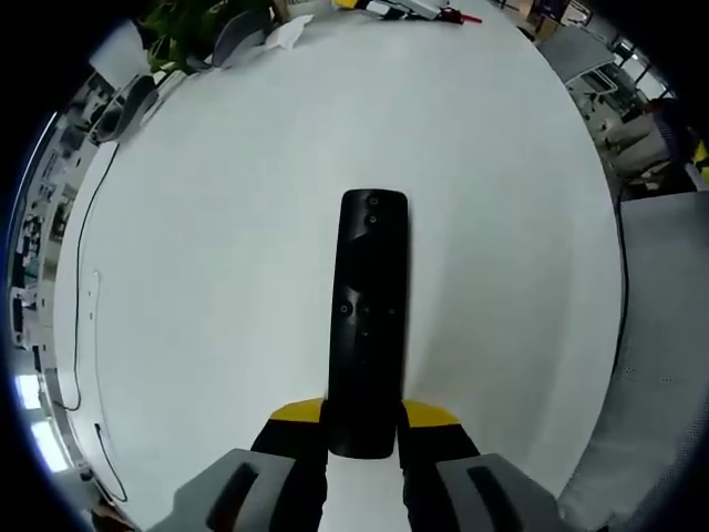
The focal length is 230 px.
Measured point to point, the white round table at (222, 255) and the long black remote control at (370, 316) are 4 inches apart.
For the white round table at (222, 255) versus the long black remote control at (370, 316), the deeper object is the white round table.
